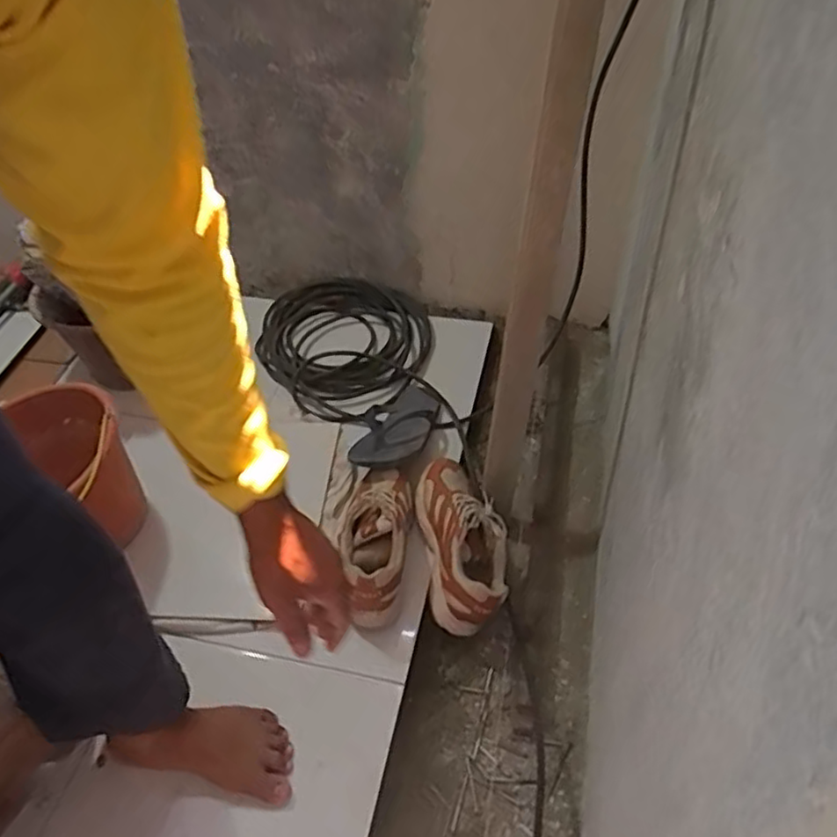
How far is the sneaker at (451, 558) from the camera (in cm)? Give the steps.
Edges: (446, 458), (474, 634)
True size across the line of sight ≈ 27.9 cm
Size in pixels = √((474 - 446)² + (634 - 458)²) = 178 px
Focal length ≈ 650 px
Depth = focal length × true size / size in pixels = 650 × 27.9 / 178 = 101.9 cm
